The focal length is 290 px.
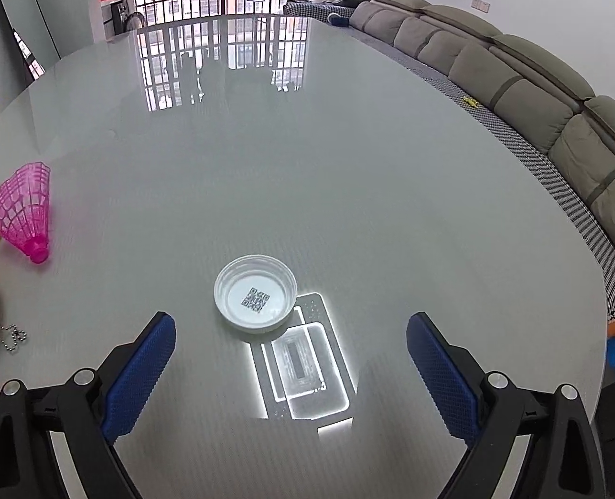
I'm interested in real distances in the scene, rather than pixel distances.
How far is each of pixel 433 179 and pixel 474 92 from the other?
1588 millimetres

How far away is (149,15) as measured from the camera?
233.2 centimetres

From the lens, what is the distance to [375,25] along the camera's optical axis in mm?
1915

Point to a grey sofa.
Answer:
(565,117)

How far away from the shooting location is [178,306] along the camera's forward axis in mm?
134

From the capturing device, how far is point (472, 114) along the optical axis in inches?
44.41

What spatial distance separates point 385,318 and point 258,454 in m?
0.089

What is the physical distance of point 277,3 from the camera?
8.756 ft

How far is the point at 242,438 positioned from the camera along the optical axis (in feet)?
0.334

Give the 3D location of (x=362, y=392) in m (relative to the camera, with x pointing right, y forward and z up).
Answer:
(0.025, 0.120, -0.065)

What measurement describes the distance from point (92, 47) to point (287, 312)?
3.063ft

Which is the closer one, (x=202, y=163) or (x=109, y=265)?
(x=109, y=265)

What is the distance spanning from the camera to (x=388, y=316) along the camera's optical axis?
0.144 metres

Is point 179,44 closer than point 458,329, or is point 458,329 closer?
point 458,329

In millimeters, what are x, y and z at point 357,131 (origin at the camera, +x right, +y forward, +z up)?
(47, 251, 107)

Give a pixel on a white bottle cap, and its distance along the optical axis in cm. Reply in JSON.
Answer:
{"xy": [255, 293], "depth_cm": 13.6}

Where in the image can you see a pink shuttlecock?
(23, 213)

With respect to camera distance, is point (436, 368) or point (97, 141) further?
point (97, 141)

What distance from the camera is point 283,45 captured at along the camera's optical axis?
43.8cm

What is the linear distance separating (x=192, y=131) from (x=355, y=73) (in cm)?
26.3
